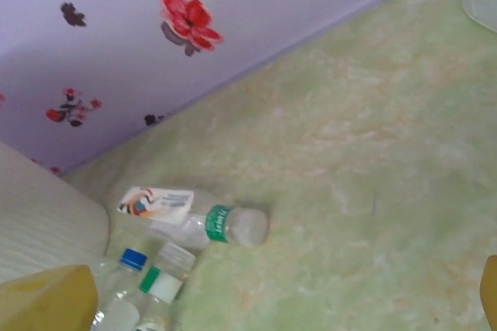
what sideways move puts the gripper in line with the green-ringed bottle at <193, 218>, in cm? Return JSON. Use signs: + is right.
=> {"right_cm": -9.9}
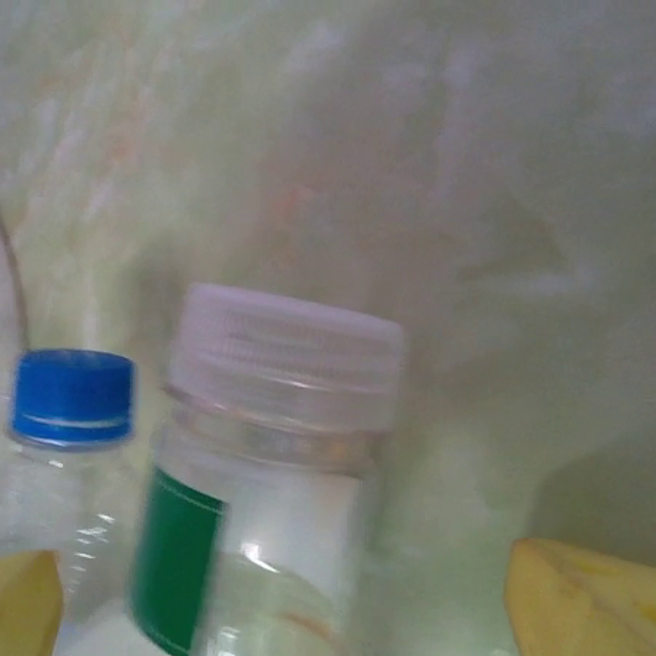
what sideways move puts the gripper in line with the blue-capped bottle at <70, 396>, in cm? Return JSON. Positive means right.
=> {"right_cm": -5.0}
